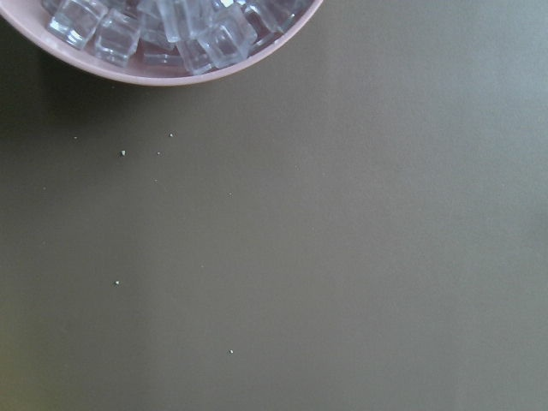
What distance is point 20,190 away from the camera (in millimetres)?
290

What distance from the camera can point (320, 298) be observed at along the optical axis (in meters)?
0.325

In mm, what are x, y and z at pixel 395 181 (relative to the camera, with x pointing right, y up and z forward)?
(97, 19, 318)

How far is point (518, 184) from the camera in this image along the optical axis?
329mm

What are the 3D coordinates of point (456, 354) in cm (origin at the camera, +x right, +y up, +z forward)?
(15.8, -13.1, 34.4)

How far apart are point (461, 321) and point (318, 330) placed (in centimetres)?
12.5

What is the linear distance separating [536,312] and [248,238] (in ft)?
0.859

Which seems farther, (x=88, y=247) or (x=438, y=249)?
(x=438, y=249)

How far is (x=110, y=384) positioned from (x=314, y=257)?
0.633 feet

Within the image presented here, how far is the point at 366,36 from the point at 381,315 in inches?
8.84

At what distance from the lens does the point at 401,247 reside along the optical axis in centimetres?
32.7

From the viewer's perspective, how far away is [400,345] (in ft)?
1.109

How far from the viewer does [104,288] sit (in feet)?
1.004

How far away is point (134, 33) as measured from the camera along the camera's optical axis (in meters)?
0.231

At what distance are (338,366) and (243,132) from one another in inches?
8.25

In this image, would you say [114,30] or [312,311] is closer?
[114,30]

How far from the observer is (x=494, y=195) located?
12.92 inches

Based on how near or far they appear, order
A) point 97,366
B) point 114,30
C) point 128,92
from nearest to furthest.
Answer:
point 114,30
point 128,92
point 97,366

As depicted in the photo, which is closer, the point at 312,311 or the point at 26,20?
the point at 26,20

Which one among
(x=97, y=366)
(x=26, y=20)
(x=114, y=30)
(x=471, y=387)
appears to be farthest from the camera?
(x=471, y=387)

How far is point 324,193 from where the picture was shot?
1.030ft

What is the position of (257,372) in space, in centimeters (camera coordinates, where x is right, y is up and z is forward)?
(-1.5, -14.0, 32.8)
